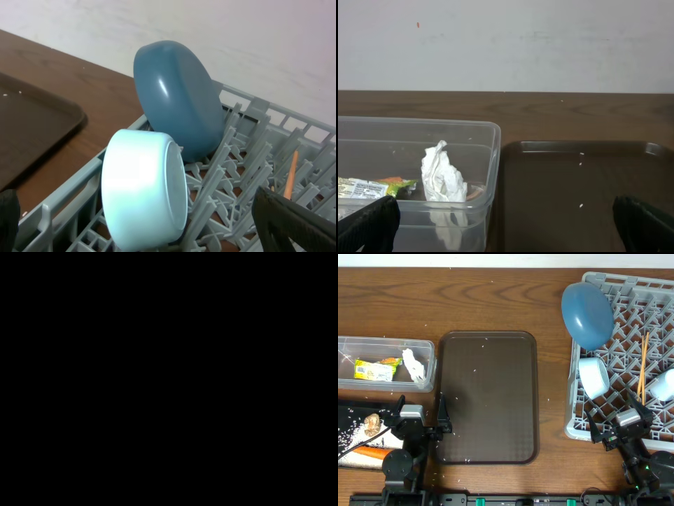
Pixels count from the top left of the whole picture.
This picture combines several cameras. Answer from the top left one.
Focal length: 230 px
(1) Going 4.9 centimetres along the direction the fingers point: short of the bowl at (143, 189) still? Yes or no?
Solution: yes
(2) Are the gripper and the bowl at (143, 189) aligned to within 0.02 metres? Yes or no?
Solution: no
